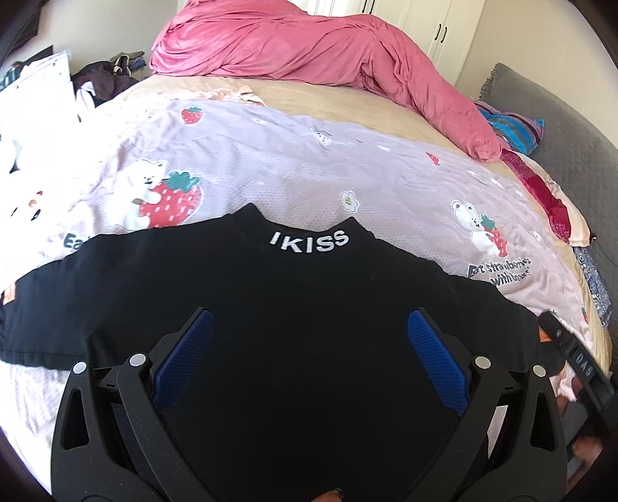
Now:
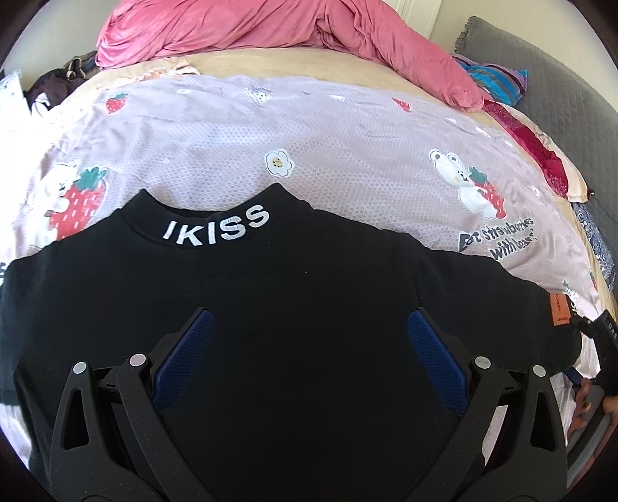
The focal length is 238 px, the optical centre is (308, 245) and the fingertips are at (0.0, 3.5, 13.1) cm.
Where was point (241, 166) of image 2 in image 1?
[322, 199]
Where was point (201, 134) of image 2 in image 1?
[286, 166]
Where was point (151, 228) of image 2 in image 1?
[259, 234]
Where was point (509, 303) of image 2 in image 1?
[503, 317]
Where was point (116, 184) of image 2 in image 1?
[211, 192]
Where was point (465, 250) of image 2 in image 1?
[472, 277]
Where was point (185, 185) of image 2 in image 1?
[280, 206]
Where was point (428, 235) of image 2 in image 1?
[447, 264]
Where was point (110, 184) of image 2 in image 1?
[205, 190]
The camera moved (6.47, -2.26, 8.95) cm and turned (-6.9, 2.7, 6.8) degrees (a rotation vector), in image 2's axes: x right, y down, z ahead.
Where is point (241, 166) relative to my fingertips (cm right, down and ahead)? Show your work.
Match in image 1: (322, 199)
Lens distortion: too large to triangulate
Depth by eye ≈ 23.1 cm
Right of the camera ≈ -7.0 cm
Down from the camera ≈ -8.3 cm
Offset = (right, down, depth) - fingertips = (-7.0, -8.3, 23.1) - (0.0, 3.5, 13.1) = (-7.0, -11.8, 10.0) cm
Between the fingers? no
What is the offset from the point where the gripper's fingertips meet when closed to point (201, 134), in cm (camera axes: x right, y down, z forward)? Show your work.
Match in image 1: (286, 166)
Lens distortion: too large to triangulate
Depth by eye ≈ 25.3 cm
Right of the camera ≈ -13.5 cm
Down from the camera ≈ -14.0 cm
Offset = (right, down, depth) - fingertips = (-13.5, -14.0, 25.3) - (0.0, 3.5, 13.1) = (-13.5, -17.5, 12.2) cm
Between the fingers? no
